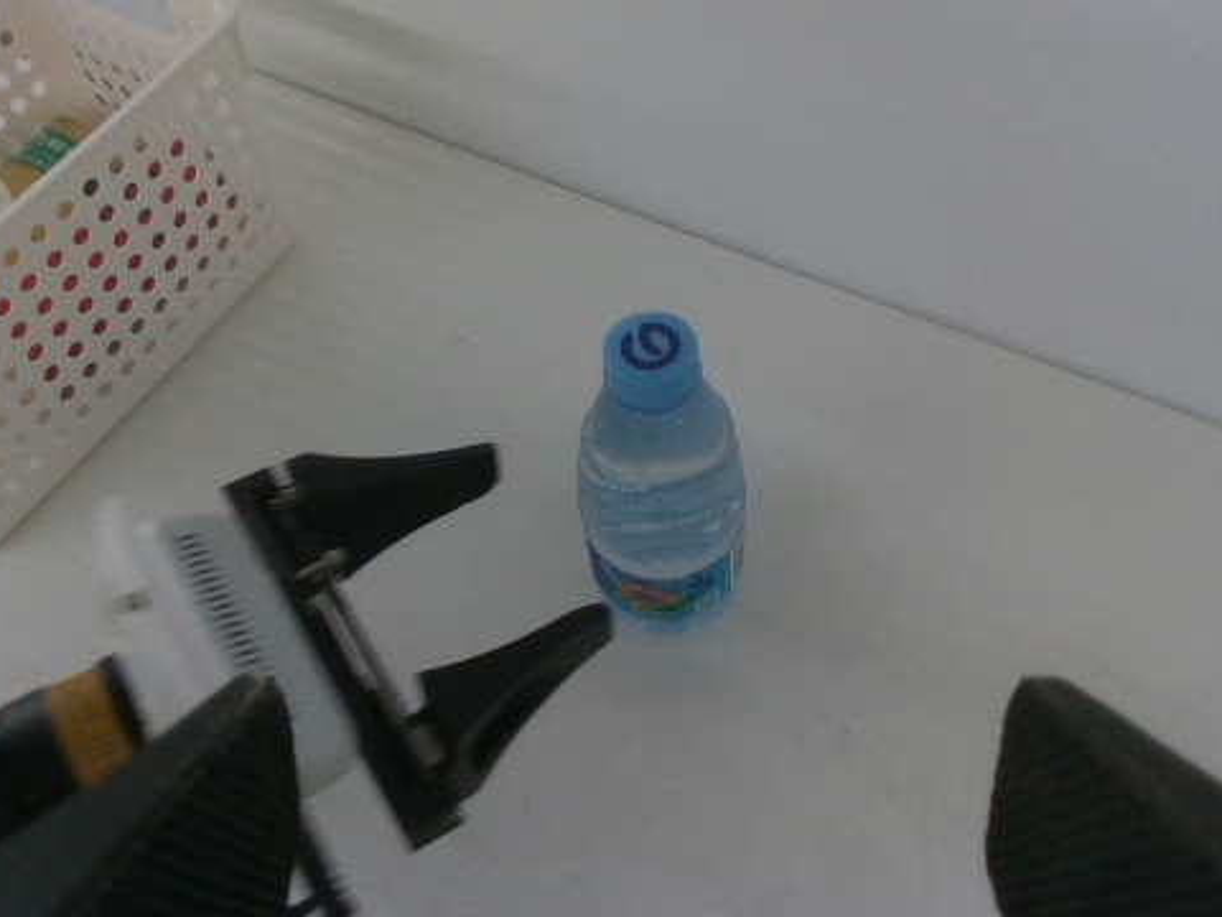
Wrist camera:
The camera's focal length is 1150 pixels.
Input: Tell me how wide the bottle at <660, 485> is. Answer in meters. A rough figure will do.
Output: My estimate is 0.06 meters.
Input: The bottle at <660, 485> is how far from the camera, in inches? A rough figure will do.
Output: 16 inches or so.
